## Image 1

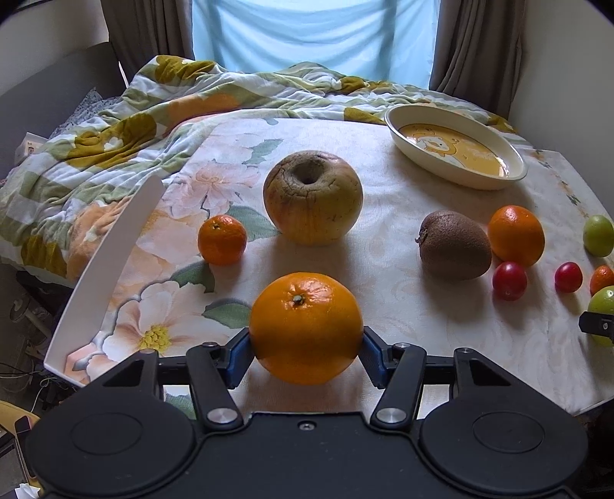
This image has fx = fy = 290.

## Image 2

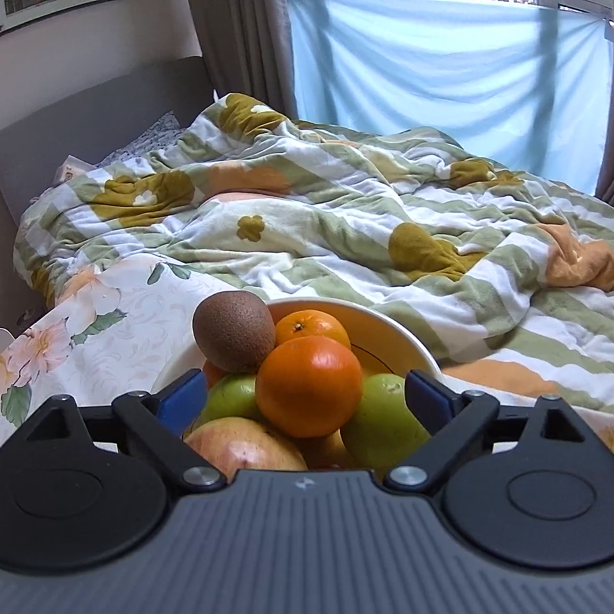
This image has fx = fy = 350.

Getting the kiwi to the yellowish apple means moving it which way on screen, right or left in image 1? Left
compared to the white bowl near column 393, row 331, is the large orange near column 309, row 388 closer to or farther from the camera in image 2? Closer
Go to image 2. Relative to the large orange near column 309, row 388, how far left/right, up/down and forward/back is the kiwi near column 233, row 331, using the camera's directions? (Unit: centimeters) 4.4 cm left, 2.1 cm up, 4.6 cm forward
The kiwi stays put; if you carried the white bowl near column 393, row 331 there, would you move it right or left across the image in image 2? Left
